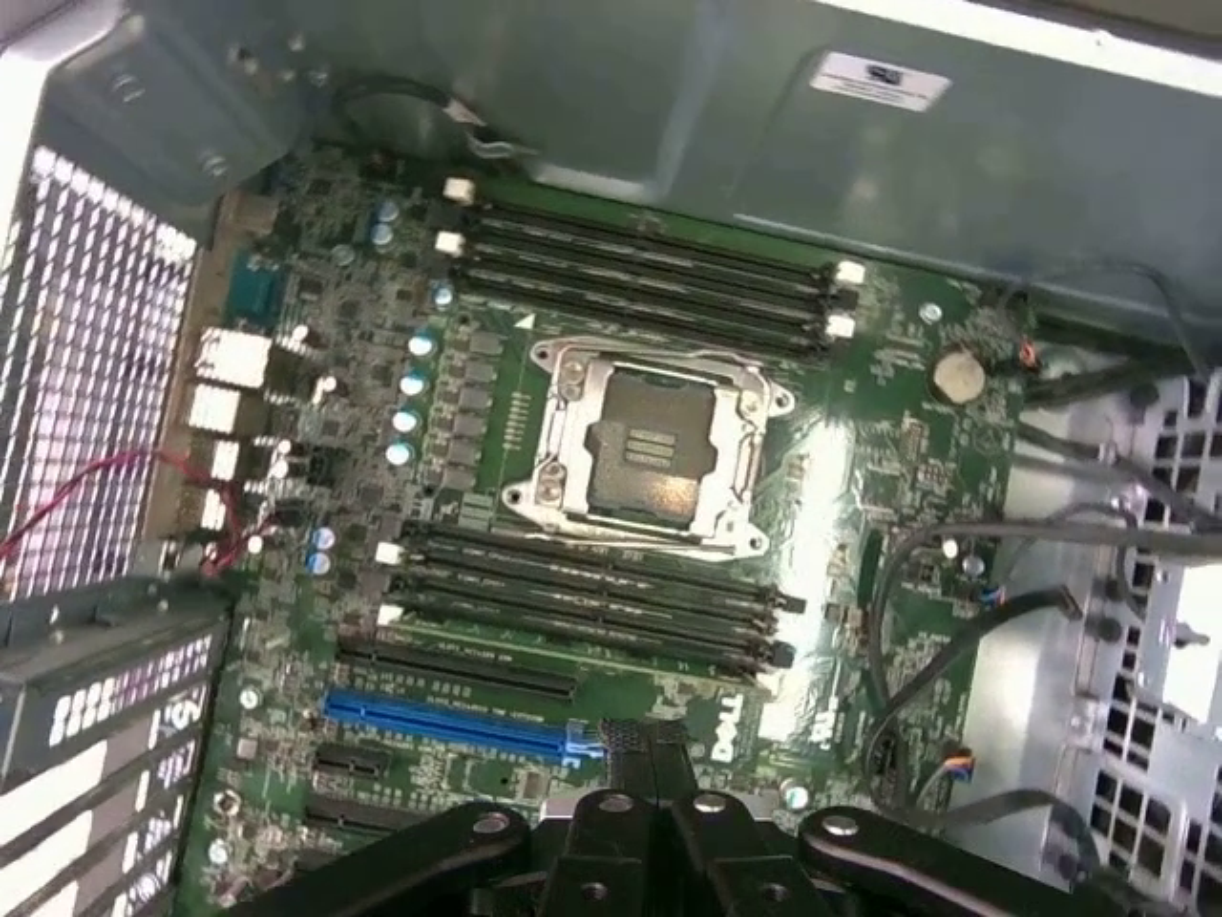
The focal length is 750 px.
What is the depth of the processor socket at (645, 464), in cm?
28.6
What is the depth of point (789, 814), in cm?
28.8
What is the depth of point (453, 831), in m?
0.097
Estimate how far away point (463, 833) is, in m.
0.096
